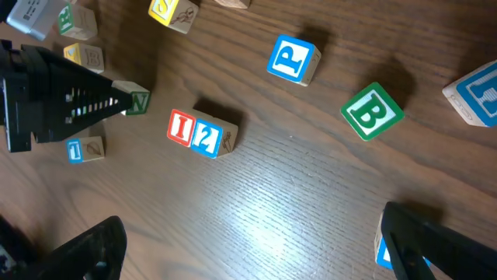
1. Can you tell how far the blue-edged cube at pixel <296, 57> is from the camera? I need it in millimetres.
Maybe 187 mm.
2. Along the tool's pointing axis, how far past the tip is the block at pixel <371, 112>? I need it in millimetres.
Approx. 90 mm.
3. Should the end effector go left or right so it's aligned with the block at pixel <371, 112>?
My answer: right.
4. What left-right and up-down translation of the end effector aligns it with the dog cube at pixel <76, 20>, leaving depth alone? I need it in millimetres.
Go 204 mm left and 76 mm up.
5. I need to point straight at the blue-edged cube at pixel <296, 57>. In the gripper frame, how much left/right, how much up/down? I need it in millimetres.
It's 36 mm right and 49 mm up.
